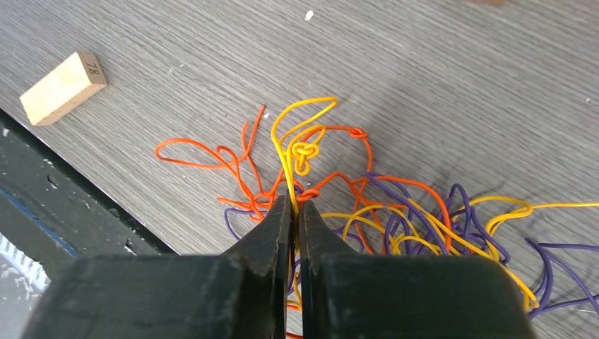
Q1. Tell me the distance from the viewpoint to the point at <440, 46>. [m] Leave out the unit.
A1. 0.153

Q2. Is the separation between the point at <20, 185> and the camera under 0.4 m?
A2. Yes

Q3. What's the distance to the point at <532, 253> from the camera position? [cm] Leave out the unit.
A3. 15.4

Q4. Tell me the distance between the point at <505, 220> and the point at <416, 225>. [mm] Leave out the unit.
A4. 44

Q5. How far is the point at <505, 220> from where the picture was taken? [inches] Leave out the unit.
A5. 6.1

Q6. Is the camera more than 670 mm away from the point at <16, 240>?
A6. No

